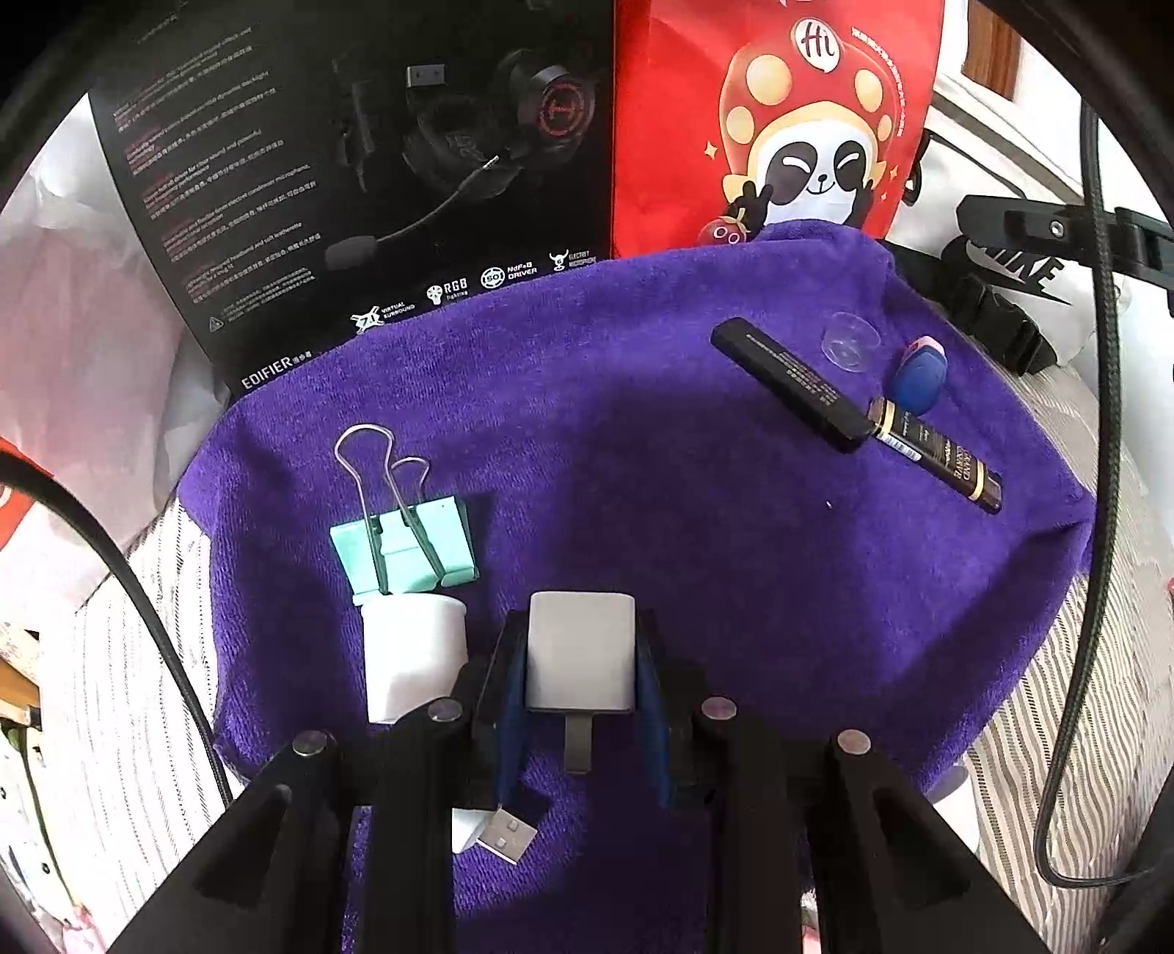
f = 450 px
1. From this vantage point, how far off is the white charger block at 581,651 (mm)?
101 mm
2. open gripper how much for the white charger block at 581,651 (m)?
0.025 m
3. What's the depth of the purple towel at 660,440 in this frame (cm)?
16.0 cm
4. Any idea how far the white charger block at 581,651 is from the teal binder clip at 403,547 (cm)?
6.2 cm
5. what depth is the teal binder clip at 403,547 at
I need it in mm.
125 mm
